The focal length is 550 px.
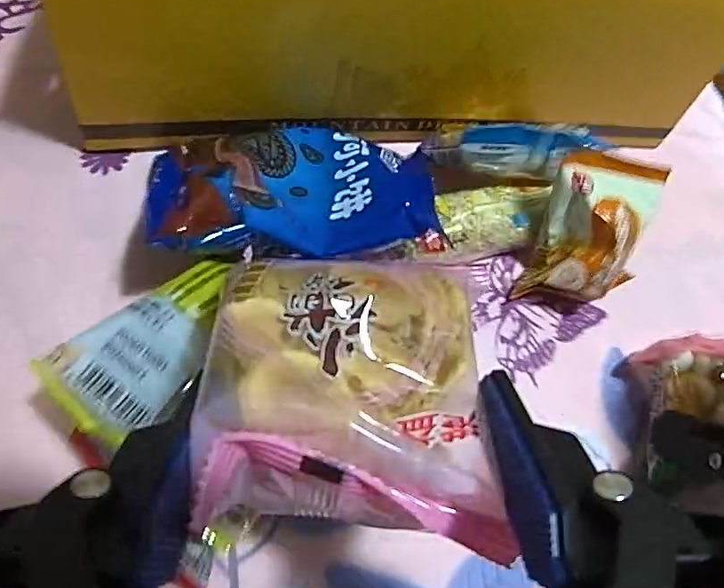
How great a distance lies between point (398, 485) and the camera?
0.333 feet

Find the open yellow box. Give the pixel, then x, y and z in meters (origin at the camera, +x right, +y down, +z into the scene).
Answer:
(377,30), at (0.007, -0.101, 0.193)

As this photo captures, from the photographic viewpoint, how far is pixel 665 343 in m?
0.212

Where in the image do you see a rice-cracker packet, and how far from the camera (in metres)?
[341, 385], 0.114 metres

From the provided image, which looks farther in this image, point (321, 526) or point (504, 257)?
point (504, 257)

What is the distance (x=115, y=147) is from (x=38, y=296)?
80 millimetres

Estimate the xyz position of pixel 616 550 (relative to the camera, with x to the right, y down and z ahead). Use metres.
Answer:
(0.036, 0.037, 0.065)

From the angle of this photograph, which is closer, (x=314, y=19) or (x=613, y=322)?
(x=314, y=19)

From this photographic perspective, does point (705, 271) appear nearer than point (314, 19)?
No

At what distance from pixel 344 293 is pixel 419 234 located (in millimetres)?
76

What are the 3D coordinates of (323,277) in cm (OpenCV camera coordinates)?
(-0.9, -0.4, 13.6)

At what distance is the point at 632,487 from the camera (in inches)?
3.07

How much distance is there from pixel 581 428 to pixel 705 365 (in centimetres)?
6.0

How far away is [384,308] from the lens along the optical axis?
0.432 ft

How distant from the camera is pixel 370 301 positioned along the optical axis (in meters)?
0.132

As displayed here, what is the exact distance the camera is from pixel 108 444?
0.136 metres

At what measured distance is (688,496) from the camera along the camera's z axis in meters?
0.173

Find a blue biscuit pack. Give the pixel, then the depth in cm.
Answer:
(297,194), 19.5 cm

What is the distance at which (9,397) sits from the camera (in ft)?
0.577

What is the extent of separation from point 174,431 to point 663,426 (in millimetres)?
181
